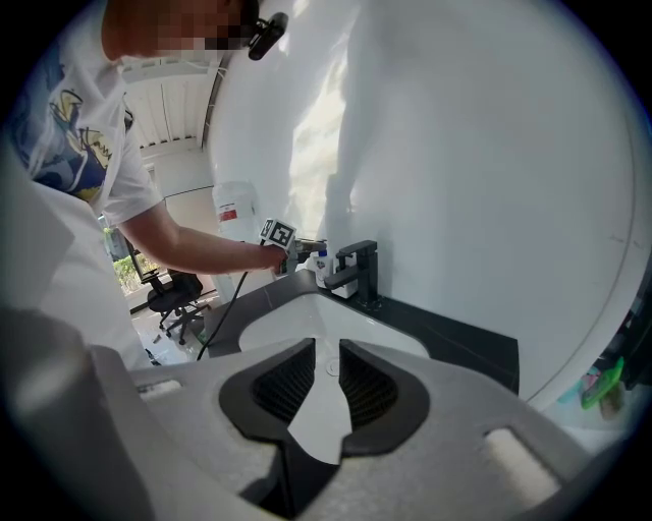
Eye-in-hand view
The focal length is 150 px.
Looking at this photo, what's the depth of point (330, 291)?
51.9 centimeters
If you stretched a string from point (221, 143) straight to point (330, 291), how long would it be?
178.3 centimeters
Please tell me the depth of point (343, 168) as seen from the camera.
39.7 centimeters
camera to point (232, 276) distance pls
90.8 centimeters
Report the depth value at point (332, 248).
54.5 centimeters
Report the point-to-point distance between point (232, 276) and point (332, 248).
74.6 centimeters
